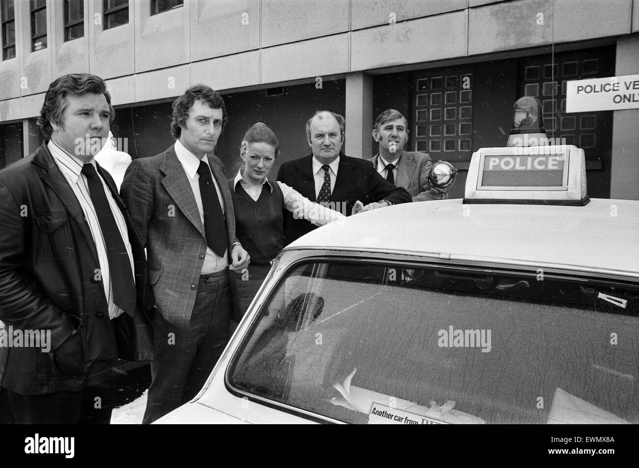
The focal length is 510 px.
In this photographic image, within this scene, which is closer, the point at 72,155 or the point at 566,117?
the point at 72,155

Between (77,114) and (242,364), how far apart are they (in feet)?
4.36

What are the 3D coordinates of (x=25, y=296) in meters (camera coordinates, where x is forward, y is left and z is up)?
(1.93, 1.11, -0.24)

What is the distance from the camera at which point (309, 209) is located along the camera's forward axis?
10.5 ft

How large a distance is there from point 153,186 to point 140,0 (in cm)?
1142

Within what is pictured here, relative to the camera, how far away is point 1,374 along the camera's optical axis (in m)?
2.09

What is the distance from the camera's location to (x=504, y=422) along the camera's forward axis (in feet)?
4.37

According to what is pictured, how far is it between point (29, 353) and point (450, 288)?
64.3 inches

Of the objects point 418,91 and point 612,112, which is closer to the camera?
point 612,112

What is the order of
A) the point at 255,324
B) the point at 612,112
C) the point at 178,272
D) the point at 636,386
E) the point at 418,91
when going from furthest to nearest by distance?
the point at 418,91 > the point at 612,112 > the point at 178,272 > the point at 255,324 > the point at 636,386

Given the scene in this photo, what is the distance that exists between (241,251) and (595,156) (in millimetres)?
6739

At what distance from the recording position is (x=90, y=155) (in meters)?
2.22

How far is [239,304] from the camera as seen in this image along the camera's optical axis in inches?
114

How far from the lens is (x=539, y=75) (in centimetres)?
802

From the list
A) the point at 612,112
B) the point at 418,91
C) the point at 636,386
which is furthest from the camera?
the point at 418,91

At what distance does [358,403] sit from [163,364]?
1.51 m

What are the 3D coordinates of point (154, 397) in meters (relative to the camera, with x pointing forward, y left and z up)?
(2.69, 0.87, -0.86)

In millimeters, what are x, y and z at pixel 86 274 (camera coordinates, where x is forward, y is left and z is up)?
(2092, 958, -168)

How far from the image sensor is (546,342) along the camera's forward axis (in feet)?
4.50

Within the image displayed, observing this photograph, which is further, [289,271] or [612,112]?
[612,112]

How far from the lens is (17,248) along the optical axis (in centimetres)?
194

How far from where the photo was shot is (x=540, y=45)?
7.13 meters

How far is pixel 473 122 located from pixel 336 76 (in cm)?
263
